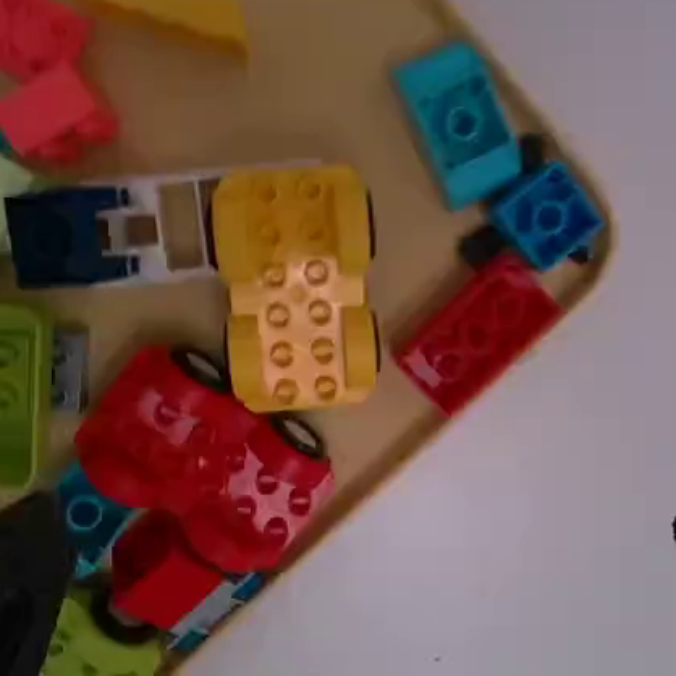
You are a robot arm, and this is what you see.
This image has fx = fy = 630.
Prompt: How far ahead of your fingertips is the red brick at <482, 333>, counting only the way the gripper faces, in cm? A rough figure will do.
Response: 16cm.

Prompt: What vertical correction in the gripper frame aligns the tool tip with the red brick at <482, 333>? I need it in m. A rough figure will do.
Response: Down by 0.06m.

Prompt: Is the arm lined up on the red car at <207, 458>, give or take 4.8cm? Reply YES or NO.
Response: NO.

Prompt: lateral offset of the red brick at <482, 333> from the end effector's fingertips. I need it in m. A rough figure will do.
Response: Right by 0.04m.

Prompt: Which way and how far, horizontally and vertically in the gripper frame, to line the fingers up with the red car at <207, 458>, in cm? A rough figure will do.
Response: Left by 6cm / down by 9cm.

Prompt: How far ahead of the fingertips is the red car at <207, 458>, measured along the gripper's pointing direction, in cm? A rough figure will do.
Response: 12cm.

